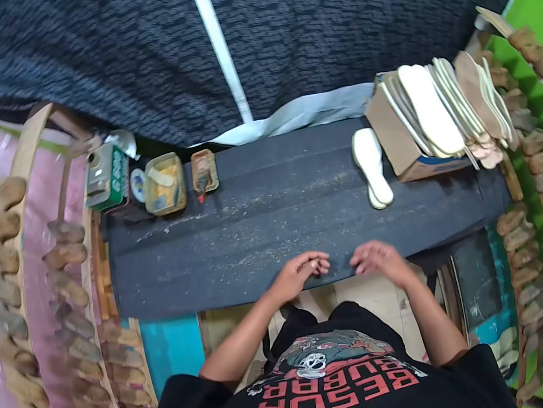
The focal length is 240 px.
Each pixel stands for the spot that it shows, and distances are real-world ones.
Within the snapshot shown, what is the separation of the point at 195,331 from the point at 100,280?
433 mm

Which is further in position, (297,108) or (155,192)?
(297,108)

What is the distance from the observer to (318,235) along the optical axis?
0.636m

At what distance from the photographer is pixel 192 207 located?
0.732 meters

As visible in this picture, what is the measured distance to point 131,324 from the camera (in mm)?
649

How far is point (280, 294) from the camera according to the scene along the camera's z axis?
1.586 ft

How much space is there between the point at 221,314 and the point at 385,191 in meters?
1.199

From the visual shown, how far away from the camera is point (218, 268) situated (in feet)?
2.127

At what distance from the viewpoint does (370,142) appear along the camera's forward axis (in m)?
0.672

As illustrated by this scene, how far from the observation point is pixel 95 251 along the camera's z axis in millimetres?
711

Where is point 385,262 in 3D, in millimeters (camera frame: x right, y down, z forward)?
(245, 127, 473)

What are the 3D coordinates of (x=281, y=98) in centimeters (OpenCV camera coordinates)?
(2.7, -35.6, 76.6)

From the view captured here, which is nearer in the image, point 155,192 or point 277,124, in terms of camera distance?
point 155,192

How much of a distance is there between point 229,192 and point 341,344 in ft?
1.740

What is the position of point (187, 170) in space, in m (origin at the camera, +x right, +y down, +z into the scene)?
(-0.270, -0.107, 0.739)

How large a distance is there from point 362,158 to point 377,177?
0.236ft

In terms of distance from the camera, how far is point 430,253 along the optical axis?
3.460ft

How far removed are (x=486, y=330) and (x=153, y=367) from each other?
1.528m

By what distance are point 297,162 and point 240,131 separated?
0.255m

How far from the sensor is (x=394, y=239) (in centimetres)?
61.2
